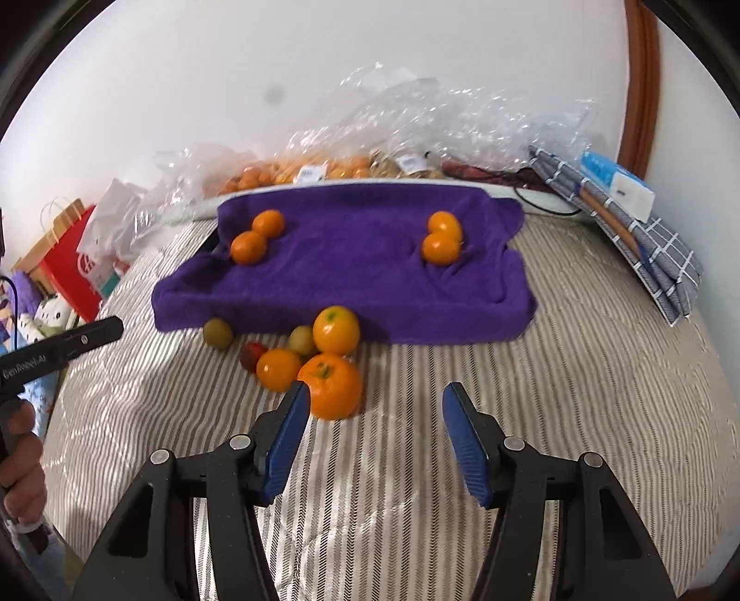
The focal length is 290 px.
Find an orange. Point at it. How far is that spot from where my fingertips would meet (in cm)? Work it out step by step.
Where the fingertips would meet: at (377, 392), depth ≈ 12.9 cm
Orange: at (332, 380), depth ≈ 16.5 cm
Ahead = object depth - fingertip depth = 16.5 - 12.9 = 3.6 cm
Right of the fingertips ≈ -2.6 cm
Down from the fingertips ≈ 0.3 cm
Total distance = sqrt(ahead^2 + right^2 + down^2) = sqrt(3.6^2 + (-2.6)^2 + 0.3^2) = 4.5 cm
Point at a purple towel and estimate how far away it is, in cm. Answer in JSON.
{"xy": [348, 247], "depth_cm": 29.9}
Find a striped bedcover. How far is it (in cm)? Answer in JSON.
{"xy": [373, 516], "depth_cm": 13.7}
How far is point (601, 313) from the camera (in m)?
0.220
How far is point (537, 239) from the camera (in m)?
0.301
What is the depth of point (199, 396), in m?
0.197
